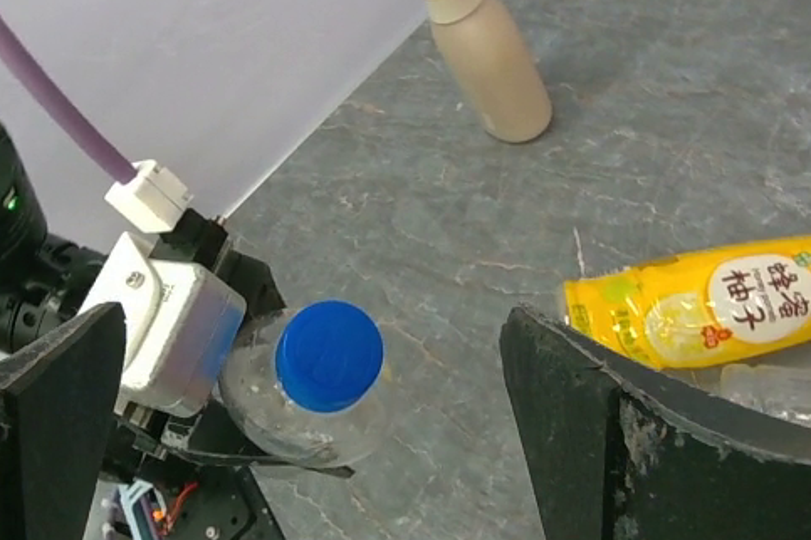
If the photo is revealed on screen with an upward wipe, which of the bottle @ column 486, row 54 or the blue cap @ column 329, row 349 shows up first?
the blue cap

Which direction, right or left as seen by the camera, moves the blue cap @ column 329, row 349 horizontally farther from the bottle @ column 486, row 54?
left

If the bottle @ column 486, row 54 were shoved straight toward the blue cap @ column 329, row 349, which way would it slide in the camera's view, right or left?
left

To make 'the bottle @ column 486, row 54 is ___ the camera than the blue cap @ column 329, row 349' true, which would you put in the blank, closer to or farther from?
farther from

If paint floods the photo upward from the bottom, does the bottle @ column 486, row 54 stay clear of it longer than the blue cap @ column 329, row 349?
yes

